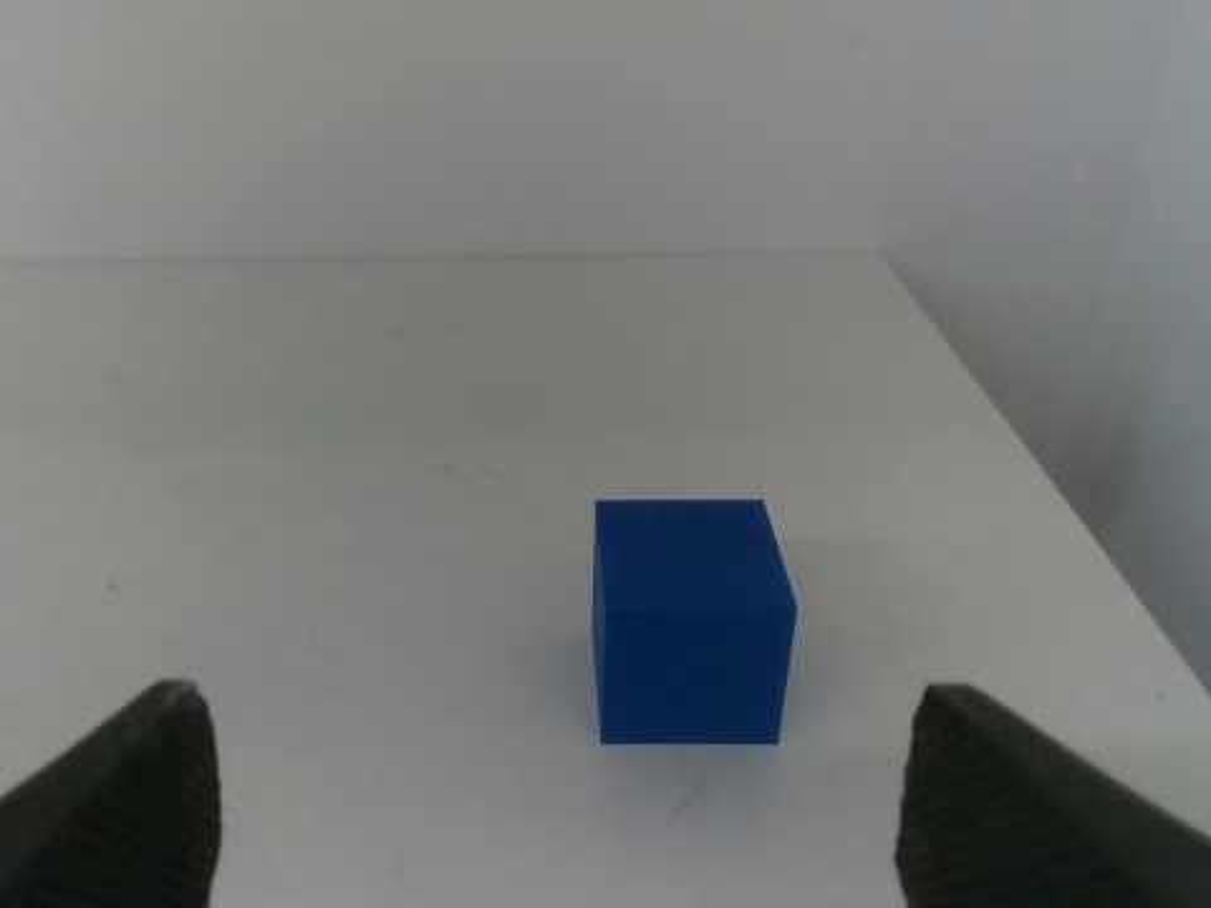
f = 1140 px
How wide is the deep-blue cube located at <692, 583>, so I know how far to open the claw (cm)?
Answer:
Something like 5 centimeters.
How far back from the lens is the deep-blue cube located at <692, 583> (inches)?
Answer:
I'd estimate 12 inches.
